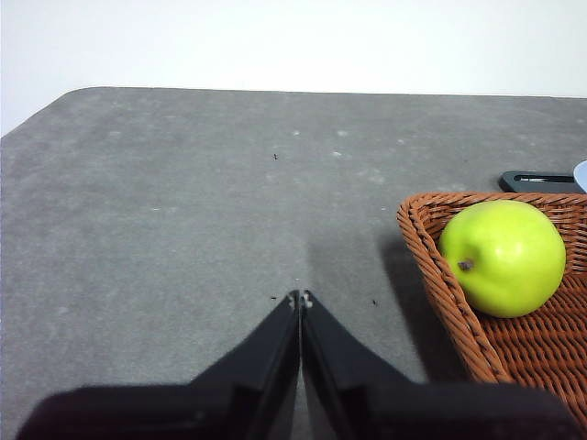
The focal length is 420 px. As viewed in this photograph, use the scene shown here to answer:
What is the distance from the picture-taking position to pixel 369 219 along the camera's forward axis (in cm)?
40.1

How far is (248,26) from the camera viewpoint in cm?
69.5

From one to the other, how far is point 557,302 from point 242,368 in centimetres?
28.5

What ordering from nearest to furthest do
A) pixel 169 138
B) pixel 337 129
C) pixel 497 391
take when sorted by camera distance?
pixel 497 391 → pixel 169 138 → pixel 337 129

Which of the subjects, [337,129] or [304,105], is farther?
[304,105]

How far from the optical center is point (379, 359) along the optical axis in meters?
0.088

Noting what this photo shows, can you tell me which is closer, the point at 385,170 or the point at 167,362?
the point at 167,362

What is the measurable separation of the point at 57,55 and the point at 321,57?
44.5 centimetres

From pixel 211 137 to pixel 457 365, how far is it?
0.421 meters

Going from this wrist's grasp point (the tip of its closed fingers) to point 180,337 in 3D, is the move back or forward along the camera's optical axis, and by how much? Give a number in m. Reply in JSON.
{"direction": "forward", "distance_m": 0.147}

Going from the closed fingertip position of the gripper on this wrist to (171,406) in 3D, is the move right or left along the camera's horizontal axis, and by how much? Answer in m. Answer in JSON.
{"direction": "left", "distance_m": 0.017}

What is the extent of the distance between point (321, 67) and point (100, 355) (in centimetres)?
62.0

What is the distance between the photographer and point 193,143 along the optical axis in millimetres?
538

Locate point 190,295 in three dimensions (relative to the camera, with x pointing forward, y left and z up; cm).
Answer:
(30.3, 8.0, -5.4)

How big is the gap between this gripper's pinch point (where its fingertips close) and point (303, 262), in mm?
217

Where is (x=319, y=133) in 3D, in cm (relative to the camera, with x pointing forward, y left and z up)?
(58.8, -2.7, 12.4)

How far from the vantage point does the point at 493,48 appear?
29.11 inches

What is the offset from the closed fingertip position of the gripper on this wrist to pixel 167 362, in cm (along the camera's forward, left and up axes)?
(13.0, 8.2, -5.6)

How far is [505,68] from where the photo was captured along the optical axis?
2.496ft

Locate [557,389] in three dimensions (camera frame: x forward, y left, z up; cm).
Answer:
(23.3, -14.3, -9.4)

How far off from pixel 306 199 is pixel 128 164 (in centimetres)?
21.3

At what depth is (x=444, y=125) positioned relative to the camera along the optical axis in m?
0.636

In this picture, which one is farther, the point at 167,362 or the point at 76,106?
the point at 76,106

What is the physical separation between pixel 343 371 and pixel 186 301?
0.235m

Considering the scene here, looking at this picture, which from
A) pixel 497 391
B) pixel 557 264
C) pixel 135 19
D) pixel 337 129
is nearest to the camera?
pixel 497 391

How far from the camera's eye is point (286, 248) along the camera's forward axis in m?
0.355

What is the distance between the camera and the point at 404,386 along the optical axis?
5.7cm
